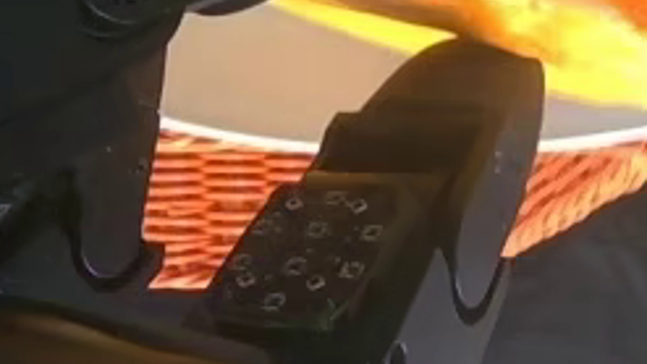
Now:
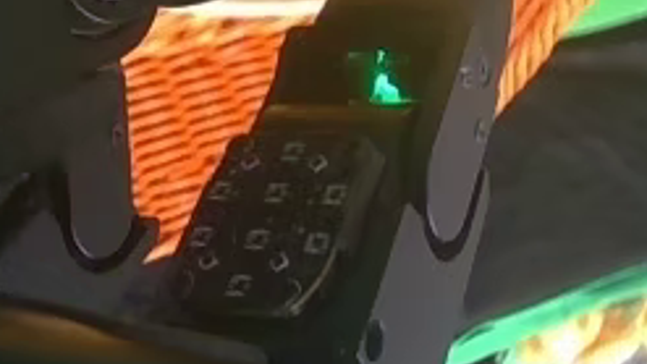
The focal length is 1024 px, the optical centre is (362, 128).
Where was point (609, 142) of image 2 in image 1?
[642, 261]
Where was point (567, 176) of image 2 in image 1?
[589, 282]
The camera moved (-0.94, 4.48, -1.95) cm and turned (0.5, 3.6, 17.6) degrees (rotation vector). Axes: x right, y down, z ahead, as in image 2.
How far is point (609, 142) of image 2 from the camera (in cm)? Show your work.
In image 1: (642, 261)
Lens distortion: small
Without the rotation = (642, 261) rotated by (-0.5, -3.6, -17.6) degrees = (603, 188)
Parallax in y = 188 - 142 = 46 px
Pixels from centre = 188 - 128 = 60 px
Depth = (focal length × move down - pixels from centre × move ahead) / parallax = (1024 × 4.48 - 60 × (-1.95)) / 46 = (4587.52 - (-117)) / 46 = 4704.52 / 46 = 102.3 cm
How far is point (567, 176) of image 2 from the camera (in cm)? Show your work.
In image 1: (589, 282)
Lens distortion: small
Without the rotation = (589, 282) rotated by (-0.5, -3.6, -17.6) degrees = (560, 224)
Parallax in y = 224 - 176 = 48 px
Pixels from centre = 224 - 128 = 96 px
Depth = (focal length × move down - pixels from centre × move ahead) / parallax = (1024 × 4.48 - 96 × (-1.95)) / 48 = (4587.52 - (-187.2)) / 48 = 4774.72 / 48 = 99.5 cm
